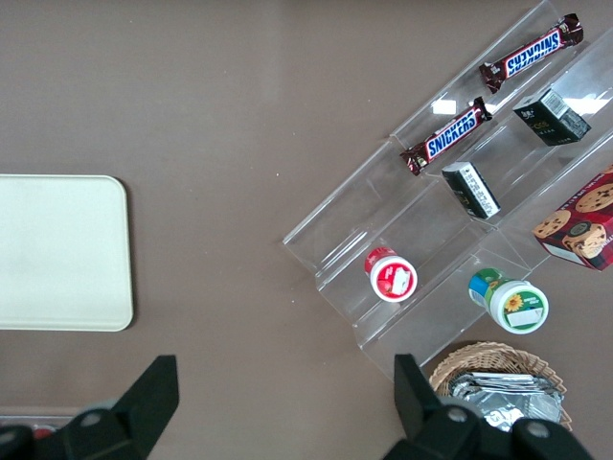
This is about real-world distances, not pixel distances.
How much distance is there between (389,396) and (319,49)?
0.57 m

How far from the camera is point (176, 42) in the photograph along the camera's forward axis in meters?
0.56

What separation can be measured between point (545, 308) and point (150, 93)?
579 mm

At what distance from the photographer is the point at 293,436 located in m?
0.65

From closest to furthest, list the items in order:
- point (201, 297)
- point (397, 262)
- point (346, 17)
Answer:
1. point (397, 262)
2. point (346, 17)
3. point (201, 297)

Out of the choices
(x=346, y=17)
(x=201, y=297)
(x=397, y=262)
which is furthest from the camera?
(x=201, y=297)

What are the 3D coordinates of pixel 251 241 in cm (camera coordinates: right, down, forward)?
(-9.6, 2.2, 59.9)

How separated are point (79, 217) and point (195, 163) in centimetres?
20.5

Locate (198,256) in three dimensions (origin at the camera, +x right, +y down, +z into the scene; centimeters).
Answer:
(-18.1, 4.6, 60.5)

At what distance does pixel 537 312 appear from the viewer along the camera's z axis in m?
0.37

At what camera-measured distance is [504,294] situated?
371 millimetres

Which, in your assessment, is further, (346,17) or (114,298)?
(114,298)

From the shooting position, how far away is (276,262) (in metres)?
0.60

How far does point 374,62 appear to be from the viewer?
1.833 feet

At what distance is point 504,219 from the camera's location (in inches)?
20.13

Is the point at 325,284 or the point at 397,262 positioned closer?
the point at 397,262

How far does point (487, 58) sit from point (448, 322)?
378 millimetres

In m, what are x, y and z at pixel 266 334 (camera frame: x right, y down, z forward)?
(-0.075, 0.176, 0.621)

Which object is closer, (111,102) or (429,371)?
(111,102)

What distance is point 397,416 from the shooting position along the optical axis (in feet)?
2.20

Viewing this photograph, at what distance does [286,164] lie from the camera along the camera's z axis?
1.907ft

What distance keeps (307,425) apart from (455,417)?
0.62 metres

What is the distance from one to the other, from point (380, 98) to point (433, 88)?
7.7 cm
